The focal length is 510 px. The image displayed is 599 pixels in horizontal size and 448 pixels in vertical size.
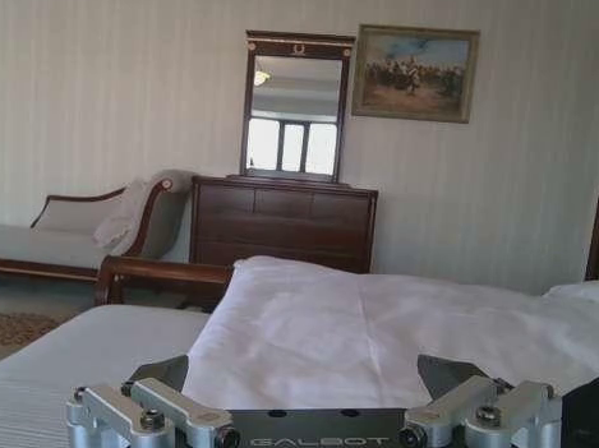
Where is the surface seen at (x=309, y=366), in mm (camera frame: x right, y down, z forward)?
(15, 213, 742)

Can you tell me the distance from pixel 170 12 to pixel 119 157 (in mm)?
1054

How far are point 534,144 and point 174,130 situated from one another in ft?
8.068

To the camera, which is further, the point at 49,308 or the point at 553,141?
the point at 553,141

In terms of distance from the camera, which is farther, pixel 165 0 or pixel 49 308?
pixel 165 0

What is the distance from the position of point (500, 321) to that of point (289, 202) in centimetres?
204.5

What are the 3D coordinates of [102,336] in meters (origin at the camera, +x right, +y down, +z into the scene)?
(-0.515, 0.294, 1.282)

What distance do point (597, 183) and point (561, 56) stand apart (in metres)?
0.875

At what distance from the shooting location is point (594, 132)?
3.468 metres

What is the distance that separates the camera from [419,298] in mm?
1260

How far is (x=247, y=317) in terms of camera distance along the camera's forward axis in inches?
39.84

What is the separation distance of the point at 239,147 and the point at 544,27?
216.1 centimetres

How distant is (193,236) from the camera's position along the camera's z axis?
3.090 m

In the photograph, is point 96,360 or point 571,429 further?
point 96,360

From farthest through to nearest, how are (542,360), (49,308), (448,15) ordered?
(448,15) → (49,308) → (542,360)

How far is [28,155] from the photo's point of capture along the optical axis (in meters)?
3.551

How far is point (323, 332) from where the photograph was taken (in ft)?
2.993

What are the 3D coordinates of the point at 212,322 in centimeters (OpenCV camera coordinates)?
(-17.6, 19.9, 100.3)

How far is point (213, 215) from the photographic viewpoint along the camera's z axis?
10.112 ft

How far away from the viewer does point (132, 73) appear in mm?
3496

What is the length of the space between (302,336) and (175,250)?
2752 mm

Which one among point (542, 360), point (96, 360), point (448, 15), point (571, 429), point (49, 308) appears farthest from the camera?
point (448, 15)

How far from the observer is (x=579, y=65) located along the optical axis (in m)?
3.440
